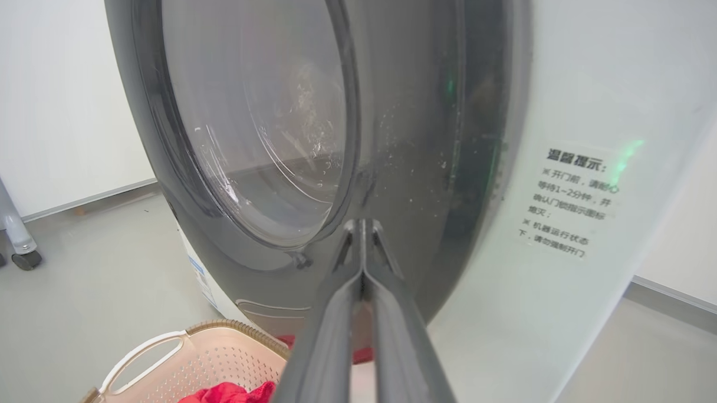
Q: How far apart are point (86, 278) and point (72, 44) in real space, point to point (inches)? Answer in JSON.
A: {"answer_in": 24.1}
Q: Depth estimate for point (155, 207), please. I need it in inches. Answer in JSON.
A: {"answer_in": 37.8}
Q: How much greater is the camera distance to point (72, 44) than to point (615, 375) (inches)? Answer in JSON.
A: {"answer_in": 8.4}
Q: Report the point-to-point distance between point (615, 375) and point (113, 93). I need it in inches. Answer in JSON.
A: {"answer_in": 53.4}
Q: Estimate the camera's range to point (86, 278). I need it in inches. Answer in JSON.
A: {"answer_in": 26.2}
Q: For the log: distance between point (217, 327) and point (155, 207) (inches)? Answer in JSON.
A: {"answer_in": 29.4}
